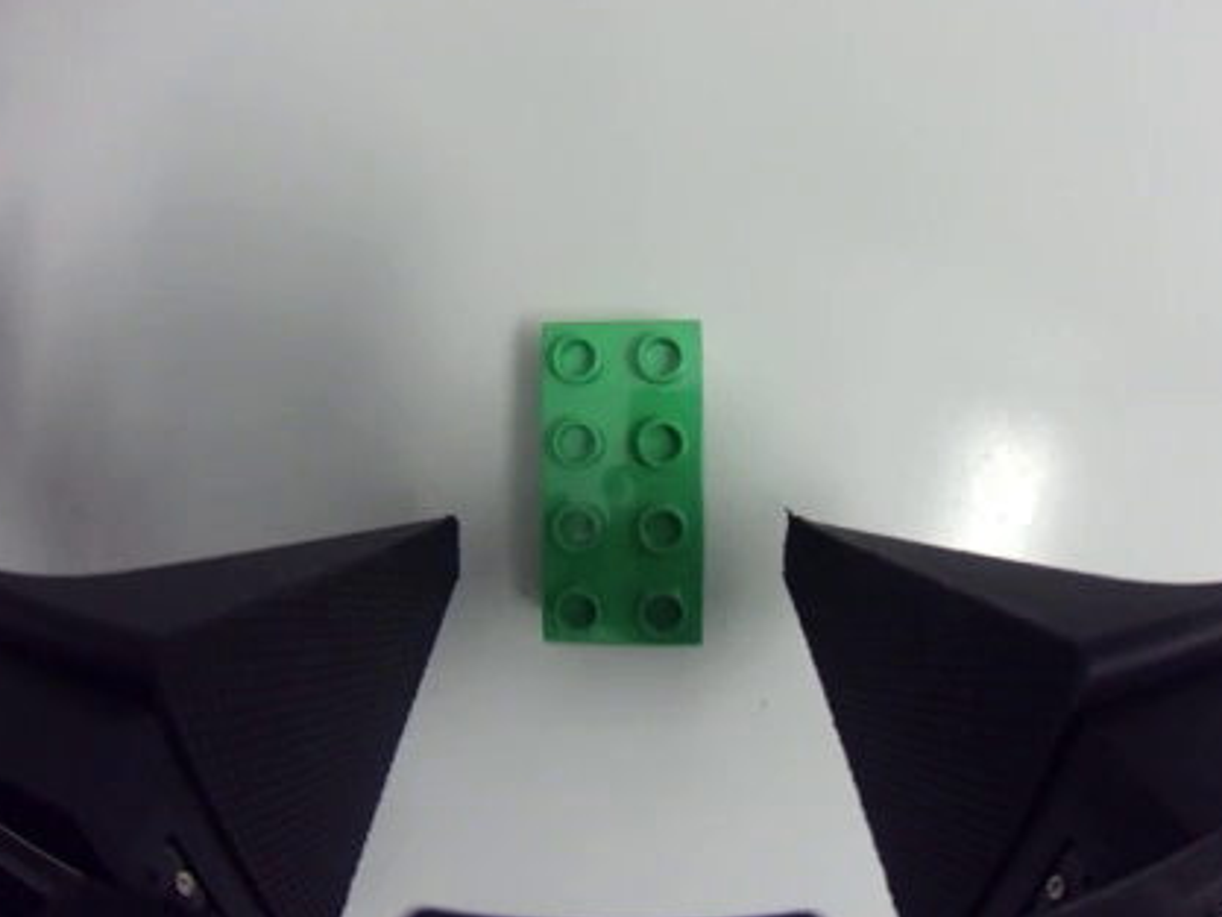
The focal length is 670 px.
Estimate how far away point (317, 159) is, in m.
0.162
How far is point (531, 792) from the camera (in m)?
0.136
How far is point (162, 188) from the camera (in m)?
0.167
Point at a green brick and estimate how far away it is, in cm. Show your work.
Pixel: (619, 367)
Edge pixels: (622, 323), (622, 643)
Size in pixels = 643 - 323 = 320 px
True size ≈ 6.2 cm
Distance = focal length * true size / size in pixels = 670 * 6.2 / 320 = 13.0 cm
